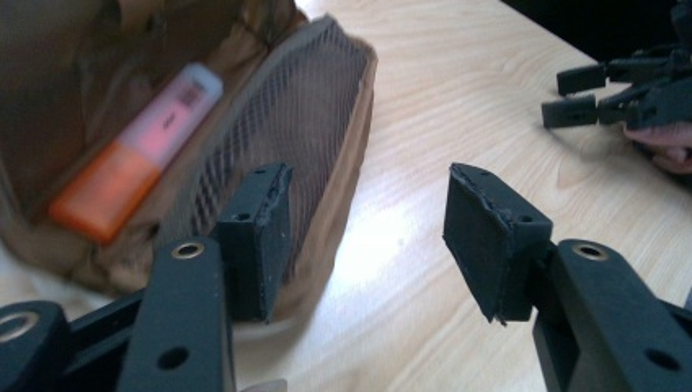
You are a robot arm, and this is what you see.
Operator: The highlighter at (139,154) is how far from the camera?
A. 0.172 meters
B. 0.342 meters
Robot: A. 0.172 meters
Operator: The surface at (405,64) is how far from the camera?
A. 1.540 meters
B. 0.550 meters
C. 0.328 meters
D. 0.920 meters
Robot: C. 0.328 meters
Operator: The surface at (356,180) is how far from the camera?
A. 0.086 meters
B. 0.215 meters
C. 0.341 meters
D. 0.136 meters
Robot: B. 0.215 meters
